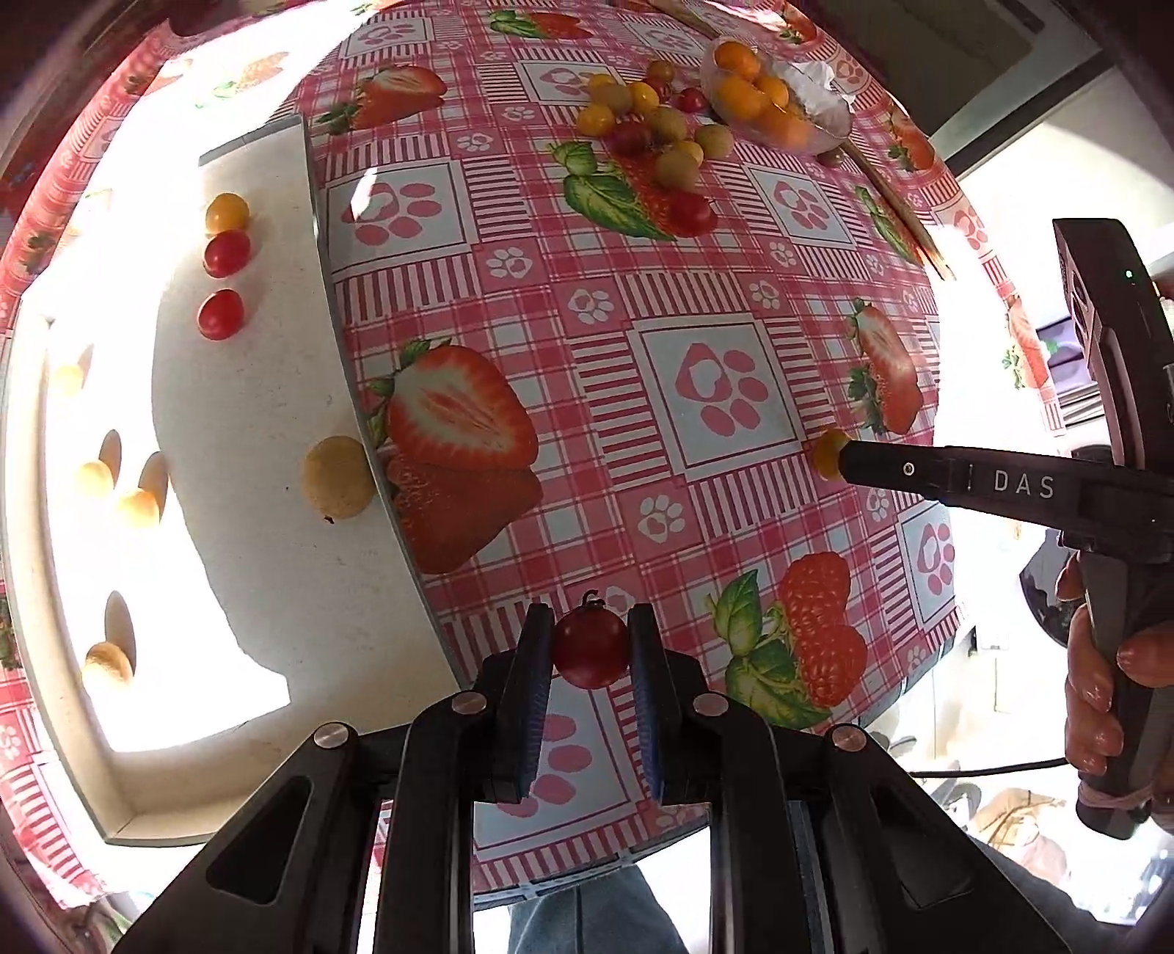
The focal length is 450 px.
If the yellow fruit seen at (336, 472) were picked up and set down at the red cherry tomato seen at (593, 643), it would have traveled across the image to the right.
Sliding the red cherry tomato seen at (593, 643) over to the yellow fruit seen at (336, 472) would move it in the image in this vertical direction: up.
